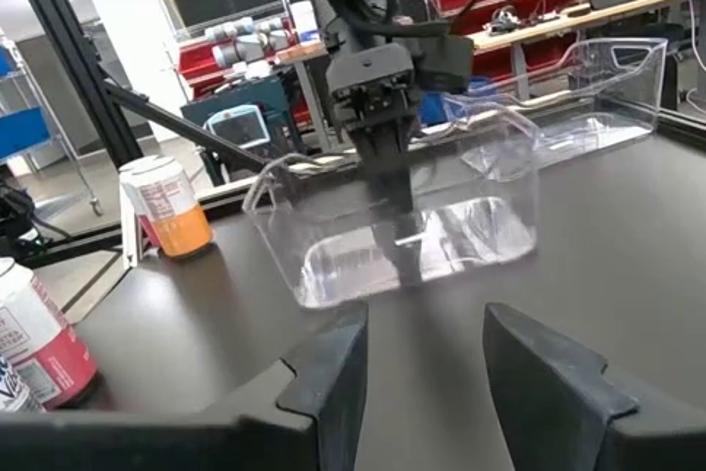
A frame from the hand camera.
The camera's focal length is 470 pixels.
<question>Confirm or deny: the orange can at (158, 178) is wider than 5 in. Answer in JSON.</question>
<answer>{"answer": false}</answer>
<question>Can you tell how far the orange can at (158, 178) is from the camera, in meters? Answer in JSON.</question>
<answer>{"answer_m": 0.574}</answer>
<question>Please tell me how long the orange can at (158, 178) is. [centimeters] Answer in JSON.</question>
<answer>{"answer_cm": 12.3}</answer>
